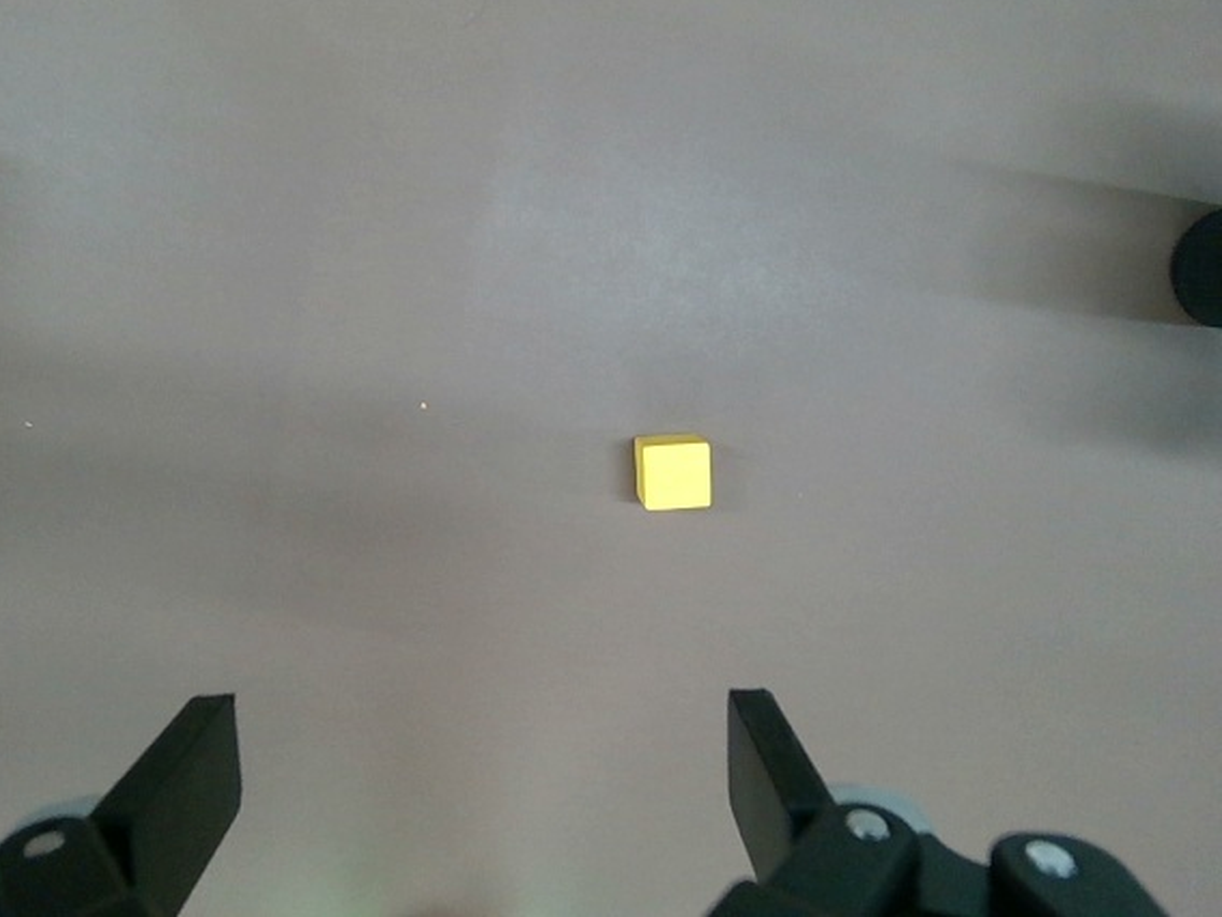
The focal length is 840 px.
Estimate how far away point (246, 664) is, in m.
0.684
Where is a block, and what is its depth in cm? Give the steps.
Location: (672, 472)
Opposite edges: (635, 473), (713, 473)
Apparent size = 713 - 635 = 78 px
Actual size ≈ 5.8 cm
Distance from the camera = focal length × actual size / apparent size = 840 × 5.8 / 78 = 62.5 cm
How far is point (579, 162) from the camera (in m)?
0.637
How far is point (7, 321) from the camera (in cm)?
64.9
